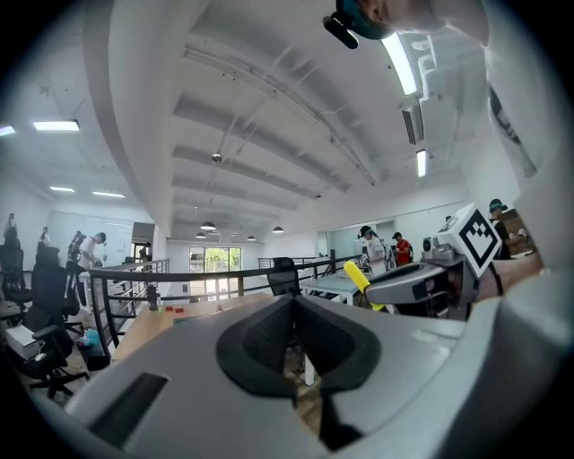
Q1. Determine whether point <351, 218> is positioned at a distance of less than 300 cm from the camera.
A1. no

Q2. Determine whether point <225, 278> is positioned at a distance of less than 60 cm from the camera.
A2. no

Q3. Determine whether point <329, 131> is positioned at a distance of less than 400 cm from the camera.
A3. yes

